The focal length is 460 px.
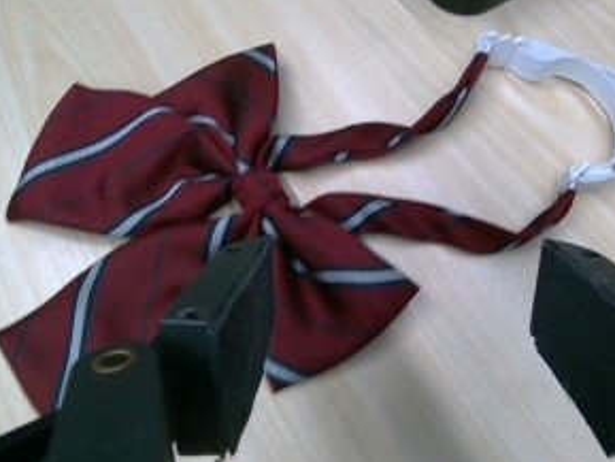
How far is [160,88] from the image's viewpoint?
200mm

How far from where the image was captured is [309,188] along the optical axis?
17.9cm

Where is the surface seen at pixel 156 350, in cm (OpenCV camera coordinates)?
(-2.2, 1.8, 7.1)

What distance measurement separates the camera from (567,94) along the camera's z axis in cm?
18.6

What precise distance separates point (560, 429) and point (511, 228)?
70mm

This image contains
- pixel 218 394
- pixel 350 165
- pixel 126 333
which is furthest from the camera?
pixel 350 165

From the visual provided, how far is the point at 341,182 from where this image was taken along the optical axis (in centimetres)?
17.8

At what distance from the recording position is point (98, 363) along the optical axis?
6.8 cm

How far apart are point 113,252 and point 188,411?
10.7 cm

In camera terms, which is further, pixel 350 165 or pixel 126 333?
pixel 350 165

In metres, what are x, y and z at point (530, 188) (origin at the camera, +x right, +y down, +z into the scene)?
(0.087, -0.017, 0.172)

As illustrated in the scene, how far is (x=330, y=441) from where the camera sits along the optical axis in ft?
0.478

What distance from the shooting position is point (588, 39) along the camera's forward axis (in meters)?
0.196

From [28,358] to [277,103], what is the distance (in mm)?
122

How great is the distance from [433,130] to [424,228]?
0.045m

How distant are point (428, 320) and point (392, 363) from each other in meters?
0.019

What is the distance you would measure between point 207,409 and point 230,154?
11.5 centimetres

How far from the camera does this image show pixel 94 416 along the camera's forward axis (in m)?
0.058

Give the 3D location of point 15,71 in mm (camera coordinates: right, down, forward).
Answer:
(-122, -67, 209)

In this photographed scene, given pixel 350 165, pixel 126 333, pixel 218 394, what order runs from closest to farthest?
pixel 218 394, pixel 126 333, pixel 350 165

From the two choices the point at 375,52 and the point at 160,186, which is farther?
the point at 375,52

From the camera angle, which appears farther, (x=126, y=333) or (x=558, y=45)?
(x=558, y=45)

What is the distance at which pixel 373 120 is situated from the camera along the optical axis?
0.616 ft
